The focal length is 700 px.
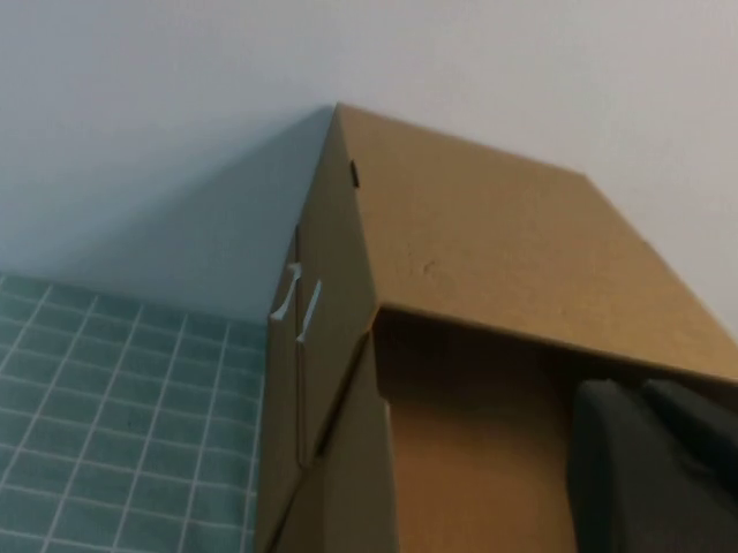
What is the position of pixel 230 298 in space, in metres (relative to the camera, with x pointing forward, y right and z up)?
(0.779, -0.147, -0.015)

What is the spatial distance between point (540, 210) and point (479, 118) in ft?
0.440

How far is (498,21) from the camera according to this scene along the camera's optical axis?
23.83 inches

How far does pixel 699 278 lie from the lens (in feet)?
2.596

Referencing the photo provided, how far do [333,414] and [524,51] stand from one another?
1.266 feet

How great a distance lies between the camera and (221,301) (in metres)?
0.780

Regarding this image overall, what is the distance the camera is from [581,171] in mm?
704

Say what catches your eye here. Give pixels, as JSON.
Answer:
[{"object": "box", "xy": [484, 242]}]

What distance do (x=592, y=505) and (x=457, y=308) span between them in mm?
290

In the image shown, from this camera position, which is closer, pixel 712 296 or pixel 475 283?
pixel 475 283

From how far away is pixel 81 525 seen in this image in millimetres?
542

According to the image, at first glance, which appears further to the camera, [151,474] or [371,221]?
[151,474]

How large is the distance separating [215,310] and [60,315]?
15.8 centimetres

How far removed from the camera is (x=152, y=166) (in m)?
0.678

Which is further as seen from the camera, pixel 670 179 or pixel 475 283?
pixel 670 179

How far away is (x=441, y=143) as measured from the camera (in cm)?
64.1

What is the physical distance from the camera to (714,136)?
2.244 ft

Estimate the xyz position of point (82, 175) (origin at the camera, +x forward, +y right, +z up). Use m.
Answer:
(0.679, -0.269, 0.106)
